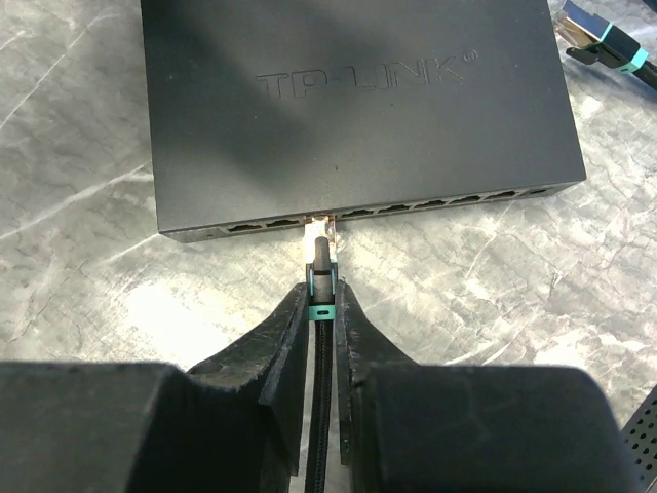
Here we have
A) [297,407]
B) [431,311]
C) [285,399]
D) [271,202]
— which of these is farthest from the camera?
[431,311]

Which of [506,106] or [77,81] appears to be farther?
[77,81]

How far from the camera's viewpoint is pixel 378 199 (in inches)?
5.69

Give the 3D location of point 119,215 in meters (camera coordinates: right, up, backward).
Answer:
(-0.089, 0.012, -0.166)

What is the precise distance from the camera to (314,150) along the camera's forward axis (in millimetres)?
146

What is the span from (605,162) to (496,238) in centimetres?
6.2

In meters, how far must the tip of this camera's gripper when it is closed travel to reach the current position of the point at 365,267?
0.027

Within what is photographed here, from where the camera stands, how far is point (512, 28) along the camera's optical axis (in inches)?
6.15

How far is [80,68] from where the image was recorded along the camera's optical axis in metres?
0.174

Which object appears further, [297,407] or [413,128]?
[413,128]

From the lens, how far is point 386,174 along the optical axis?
0.478ft

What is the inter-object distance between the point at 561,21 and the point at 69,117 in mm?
213

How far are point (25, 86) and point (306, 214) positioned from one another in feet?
0.454

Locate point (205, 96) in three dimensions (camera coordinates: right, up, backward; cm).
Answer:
(-4.8, 5.4, -14.7)

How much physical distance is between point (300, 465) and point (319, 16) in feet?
0.565

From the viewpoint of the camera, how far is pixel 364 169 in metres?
0.146

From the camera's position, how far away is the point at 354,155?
14.6cm

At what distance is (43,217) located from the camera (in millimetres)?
164

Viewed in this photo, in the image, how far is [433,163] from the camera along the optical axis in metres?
0.147

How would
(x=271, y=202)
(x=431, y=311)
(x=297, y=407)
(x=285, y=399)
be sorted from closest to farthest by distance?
1. (x=285, y=399)
2. (x=297, y=407)
3. (x=271, y=202)
4. (x=431, y=311)

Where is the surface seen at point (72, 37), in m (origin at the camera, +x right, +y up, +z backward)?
(-0.116, 0.091, -0.176)

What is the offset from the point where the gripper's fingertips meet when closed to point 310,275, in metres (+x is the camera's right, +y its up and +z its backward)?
(-0.004, 0.007, 0.002)

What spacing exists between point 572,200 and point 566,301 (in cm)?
4.4

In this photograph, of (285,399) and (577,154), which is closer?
(285,399)

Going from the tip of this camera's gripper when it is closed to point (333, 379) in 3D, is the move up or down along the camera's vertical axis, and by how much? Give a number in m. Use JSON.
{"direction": "down", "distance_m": 0.034}

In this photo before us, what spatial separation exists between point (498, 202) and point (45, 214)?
0.190 meters

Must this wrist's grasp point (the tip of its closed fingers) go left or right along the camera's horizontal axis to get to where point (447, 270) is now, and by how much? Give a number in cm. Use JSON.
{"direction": "right", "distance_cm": 5.2}
